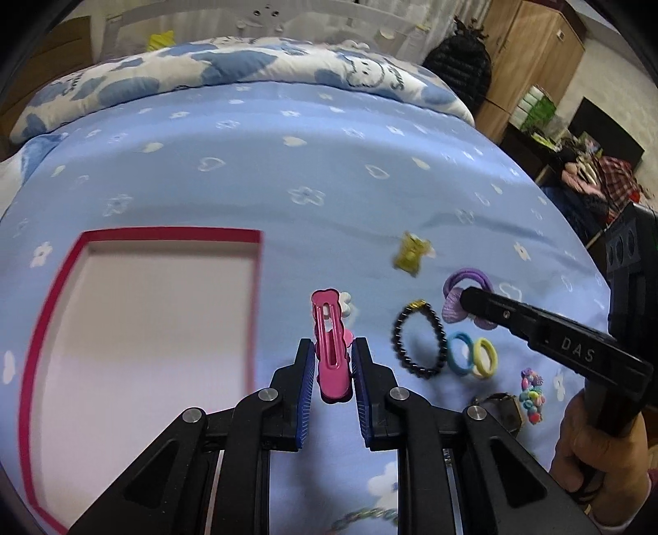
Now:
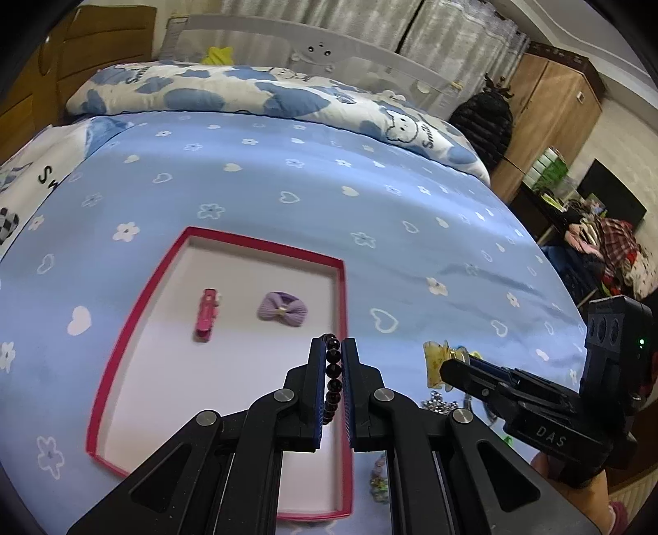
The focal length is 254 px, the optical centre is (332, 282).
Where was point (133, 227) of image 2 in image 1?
[47, 247]
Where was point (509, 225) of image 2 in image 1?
[503, 164]
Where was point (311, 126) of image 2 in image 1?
[257, 86]
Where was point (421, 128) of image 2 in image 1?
[388, 70]
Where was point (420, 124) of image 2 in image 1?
[385, 66]
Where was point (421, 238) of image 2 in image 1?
[392, 184]
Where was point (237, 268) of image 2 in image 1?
[133, 271]
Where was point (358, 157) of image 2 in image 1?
[311, 105]
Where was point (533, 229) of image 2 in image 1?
[527, 169]
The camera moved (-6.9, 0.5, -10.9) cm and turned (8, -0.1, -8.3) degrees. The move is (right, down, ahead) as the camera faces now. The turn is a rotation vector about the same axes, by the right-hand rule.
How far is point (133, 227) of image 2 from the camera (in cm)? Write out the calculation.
Same point in image 1: (47, 247)
Lens distortion: too large to triangulate
Depth by eye ≈ 27.6 cm
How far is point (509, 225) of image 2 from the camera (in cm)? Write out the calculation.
Same point in image 1: (503, 164)
Lens distortion: too large to triangulate
Depth by eye ≈ 81.3 cm
